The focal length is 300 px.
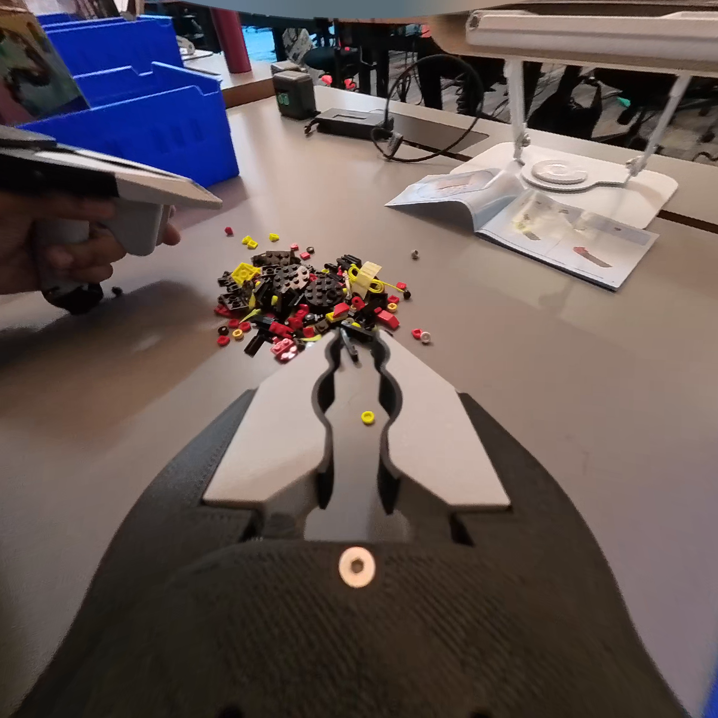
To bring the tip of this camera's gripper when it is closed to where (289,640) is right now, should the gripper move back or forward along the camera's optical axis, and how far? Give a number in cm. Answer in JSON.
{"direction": "back", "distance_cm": 11.0}

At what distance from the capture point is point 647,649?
12.3 centimetres

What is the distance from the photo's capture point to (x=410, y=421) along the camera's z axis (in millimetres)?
84

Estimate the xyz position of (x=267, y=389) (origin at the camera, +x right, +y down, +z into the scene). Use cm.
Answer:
(-2.9, 0.9, 9.5)

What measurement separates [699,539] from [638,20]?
1.075ft

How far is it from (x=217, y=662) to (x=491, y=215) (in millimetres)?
377

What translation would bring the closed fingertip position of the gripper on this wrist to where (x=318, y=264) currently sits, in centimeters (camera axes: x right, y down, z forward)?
(-4.0, -7.8, 14.3)

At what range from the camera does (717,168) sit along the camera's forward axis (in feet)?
1.233

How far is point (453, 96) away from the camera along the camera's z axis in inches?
98.83

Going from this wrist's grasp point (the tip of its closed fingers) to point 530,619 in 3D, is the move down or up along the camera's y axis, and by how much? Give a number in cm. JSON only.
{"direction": "down", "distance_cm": 5.3}

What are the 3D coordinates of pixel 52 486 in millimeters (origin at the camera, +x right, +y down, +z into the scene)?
(-179, 74, 176)

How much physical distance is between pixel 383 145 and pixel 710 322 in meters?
0.463

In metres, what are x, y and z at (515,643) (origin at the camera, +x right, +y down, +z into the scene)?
(0.022, 0.040, 0.042)

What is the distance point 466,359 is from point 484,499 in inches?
6.45

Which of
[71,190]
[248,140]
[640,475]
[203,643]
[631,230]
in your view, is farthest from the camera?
[248,140]

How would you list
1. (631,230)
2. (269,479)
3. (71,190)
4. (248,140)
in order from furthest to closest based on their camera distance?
(248,140) > (631,230) > (71,190) > (269,479)

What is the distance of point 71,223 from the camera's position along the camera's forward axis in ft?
0.726

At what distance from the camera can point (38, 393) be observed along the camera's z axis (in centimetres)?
21.7

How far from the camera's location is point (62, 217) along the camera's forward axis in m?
0.203

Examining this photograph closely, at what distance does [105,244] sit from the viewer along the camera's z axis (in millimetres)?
238

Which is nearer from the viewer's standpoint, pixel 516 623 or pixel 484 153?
pixel 516 623

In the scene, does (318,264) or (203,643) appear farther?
(318,264)

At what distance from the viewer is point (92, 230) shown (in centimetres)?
23.7

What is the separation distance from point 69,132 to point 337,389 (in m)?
0.370

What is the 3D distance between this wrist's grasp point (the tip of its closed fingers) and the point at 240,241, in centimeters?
24.6

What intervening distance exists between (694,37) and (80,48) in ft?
2.914

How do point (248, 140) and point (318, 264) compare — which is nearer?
point (318, 264)
